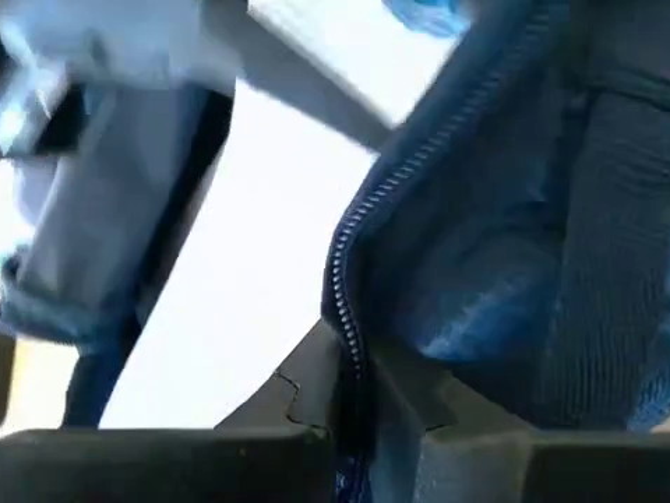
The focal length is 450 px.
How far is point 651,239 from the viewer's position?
4.01 inches

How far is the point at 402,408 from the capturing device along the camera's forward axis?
0.220 feet

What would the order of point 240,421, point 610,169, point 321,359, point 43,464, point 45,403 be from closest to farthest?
point 43,464 < point 240,421 < point 321,359 < point 610,169 < point 45,403

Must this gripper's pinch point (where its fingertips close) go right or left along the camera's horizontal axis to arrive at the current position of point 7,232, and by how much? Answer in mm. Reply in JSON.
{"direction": "left", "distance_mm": 311}

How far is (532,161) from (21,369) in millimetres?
430

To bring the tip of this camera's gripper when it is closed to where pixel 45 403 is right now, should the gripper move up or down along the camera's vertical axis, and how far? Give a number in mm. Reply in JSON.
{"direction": "down", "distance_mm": 96}

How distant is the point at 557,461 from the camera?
0.118 ft

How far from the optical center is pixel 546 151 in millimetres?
104

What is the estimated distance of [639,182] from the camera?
0.103m

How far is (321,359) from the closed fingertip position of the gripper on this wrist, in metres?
0.032

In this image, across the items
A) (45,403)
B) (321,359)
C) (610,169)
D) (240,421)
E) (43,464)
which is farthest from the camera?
(45,403)

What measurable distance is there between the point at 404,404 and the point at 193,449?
40mm

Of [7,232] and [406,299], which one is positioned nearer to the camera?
[406,299]

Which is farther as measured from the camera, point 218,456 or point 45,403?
point 45,403

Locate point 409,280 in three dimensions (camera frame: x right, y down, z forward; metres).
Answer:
(0.017, 0.007, 0.104)

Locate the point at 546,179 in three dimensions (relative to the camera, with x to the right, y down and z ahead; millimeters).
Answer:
(47, -16, 105)

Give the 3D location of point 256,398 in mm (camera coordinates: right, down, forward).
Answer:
(-11, 21, 64)

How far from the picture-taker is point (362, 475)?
8.6 cm

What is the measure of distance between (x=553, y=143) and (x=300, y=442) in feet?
0.313

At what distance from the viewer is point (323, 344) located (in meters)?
0.085

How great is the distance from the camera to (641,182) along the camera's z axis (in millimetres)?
103

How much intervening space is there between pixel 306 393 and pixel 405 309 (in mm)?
43

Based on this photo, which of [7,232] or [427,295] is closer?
[427,295]

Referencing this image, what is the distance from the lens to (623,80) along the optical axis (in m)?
0.104

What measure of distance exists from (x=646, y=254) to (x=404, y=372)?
6.5 centimetres

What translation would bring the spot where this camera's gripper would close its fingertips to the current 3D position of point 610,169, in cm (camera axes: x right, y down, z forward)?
(5.8, -3.8, -0.6)
